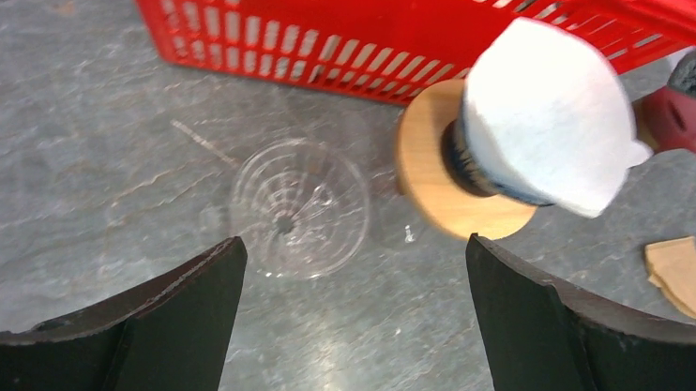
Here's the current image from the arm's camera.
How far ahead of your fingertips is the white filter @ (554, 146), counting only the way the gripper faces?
73 millimetres
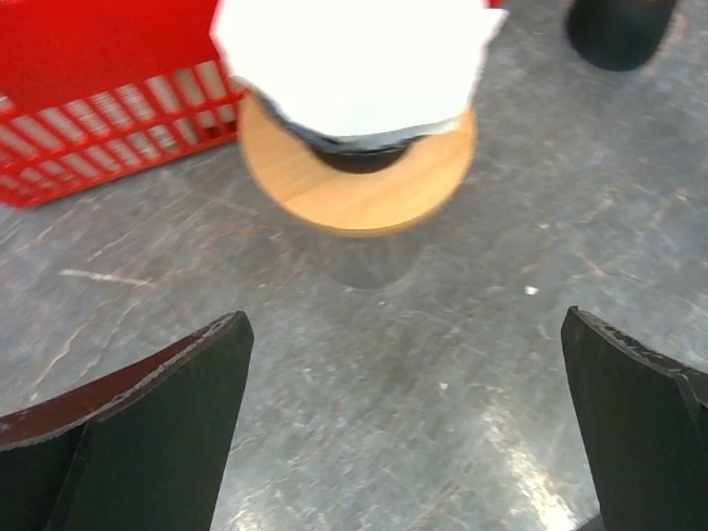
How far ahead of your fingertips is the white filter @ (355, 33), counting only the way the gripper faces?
116 millimetres
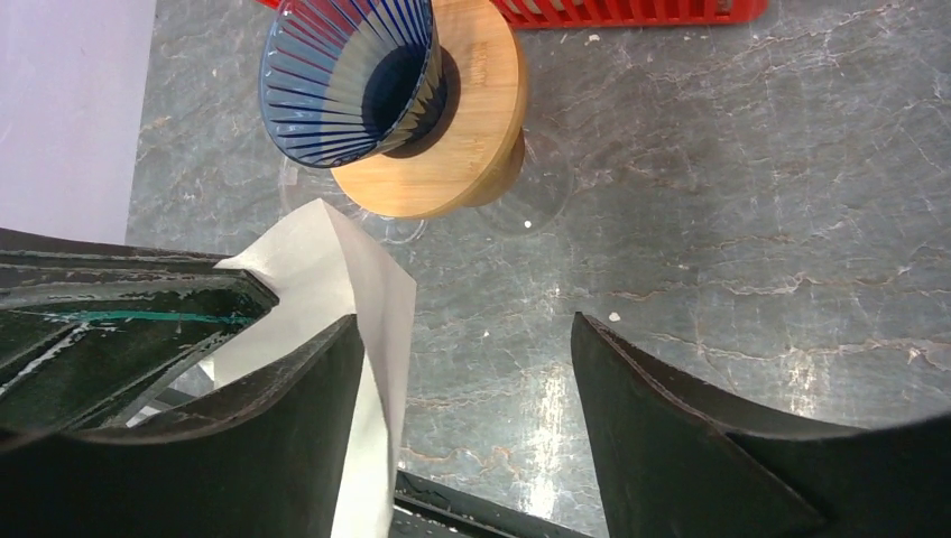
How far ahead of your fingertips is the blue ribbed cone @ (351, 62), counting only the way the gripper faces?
156 millimetres
